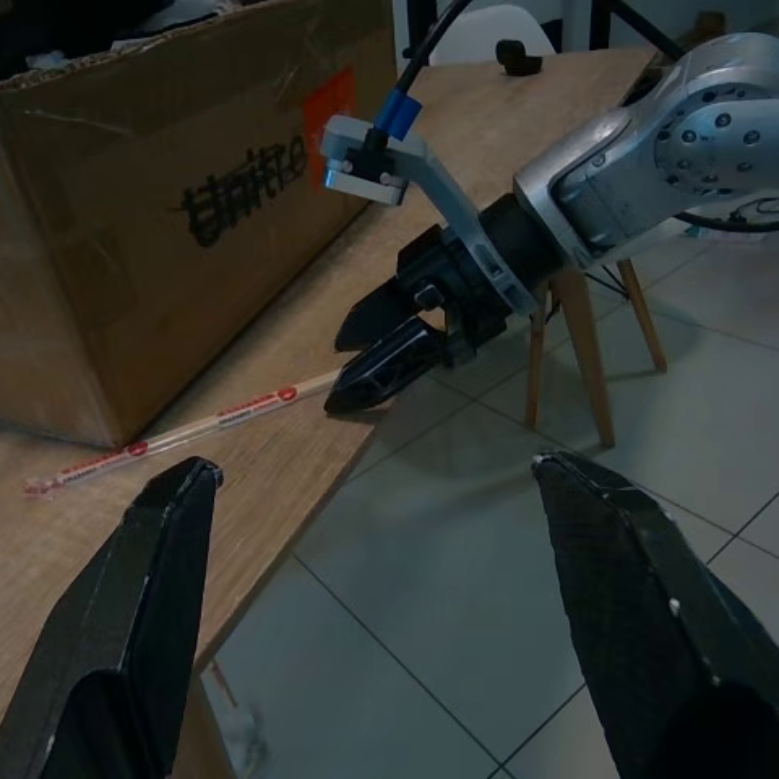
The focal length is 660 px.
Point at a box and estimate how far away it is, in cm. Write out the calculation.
Location: (31, 250)
Endpoints: (66, 68), (147, 423)
Apparent size = √((147 - 66)² + (423 - 68)²) = 364 px
Physical size ≈ 17.5 cm
Depth = focal length × physical size / apparent size = 660 × 17.5 / 364 = 31.7 cm
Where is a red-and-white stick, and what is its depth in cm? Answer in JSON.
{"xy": [288, 396], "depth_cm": 34.9}
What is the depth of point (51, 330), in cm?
31.5
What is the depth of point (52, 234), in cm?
29.1
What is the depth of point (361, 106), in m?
0.53
